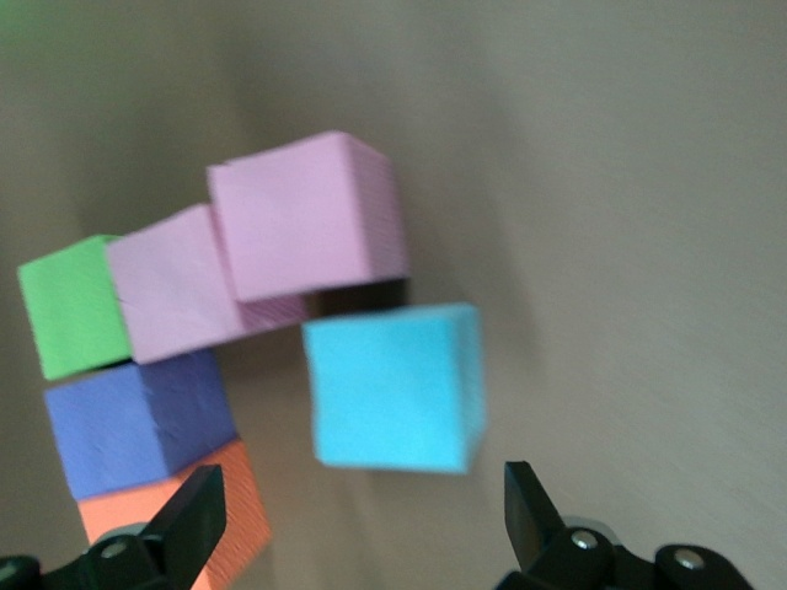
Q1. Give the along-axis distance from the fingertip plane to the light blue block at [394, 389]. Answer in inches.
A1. around 1 inch

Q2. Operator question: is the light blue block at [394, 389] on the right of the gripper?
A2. yes

